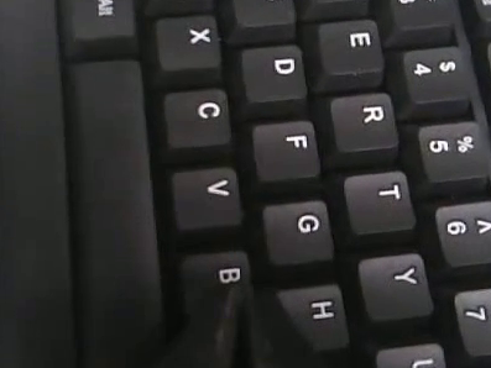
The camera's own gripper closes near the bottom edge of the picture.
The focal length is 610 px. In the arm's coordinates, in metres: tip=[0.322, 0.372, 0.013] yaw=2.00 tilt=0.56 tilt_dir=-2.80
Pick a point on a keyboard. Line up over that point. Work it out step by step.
Keyboard: at (330, 115)
Spot straight below the gripper: (238, 364)
Gap right in the image ≈ 0.021 m
Gap up in the image ≈ 0.055 m
Image right, in the arm's axes = (cos(yaw), sin(yaw)) = (cos(2.00), sin(2.00)) = (-0.416, 0.909)
Image up, in the arm's axes = (-sin(yaw), cos(yaw)) = (-0.909, -0.416)
Move = gap right * image right + gap up * image up = 0.021 * (-0.416, 0.909) + 0.055 * (-0.909, -0.416) = (-0.059, -0.004) m
Target = tip + move = (0.322, 0.372) + (-0.059, -0.004) = (0.263, 0.368) m
Length of the move = sqrt((-0.059)^2 + (-0.004)^2) = 0.059 m
Lined up before moving (within 0.02 m)? 0.059 >= 0.02, so no
